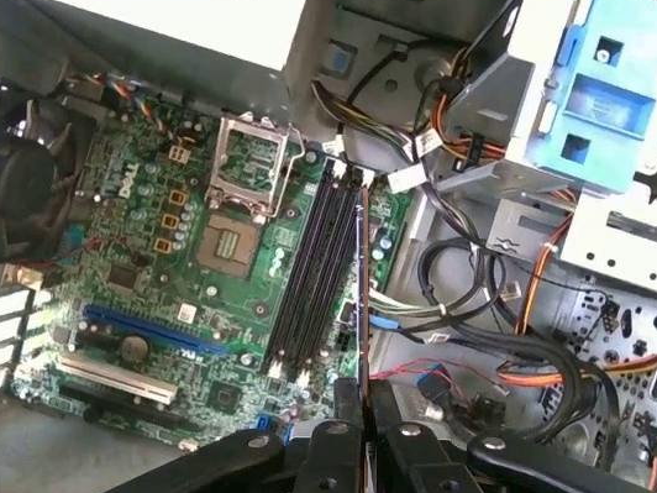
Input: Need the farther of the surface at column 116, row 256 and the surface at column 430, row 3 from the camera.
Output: surface at column 116, row 256
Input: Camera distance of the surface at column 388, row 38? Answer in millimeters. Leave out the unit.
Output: 363
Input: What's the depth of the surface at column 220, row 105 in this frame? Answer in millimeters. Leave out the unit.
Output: 349
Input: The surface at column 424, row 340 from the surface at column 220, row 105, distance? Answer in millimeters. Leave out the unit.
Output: 229
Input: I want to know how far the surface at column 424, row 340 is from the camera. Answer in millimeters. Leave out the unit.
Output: 369
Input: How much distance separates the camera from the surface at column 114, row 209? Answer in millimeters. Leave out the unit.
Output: 358
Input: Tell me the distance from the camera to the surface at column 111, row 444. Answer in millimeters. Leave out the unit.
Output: 353
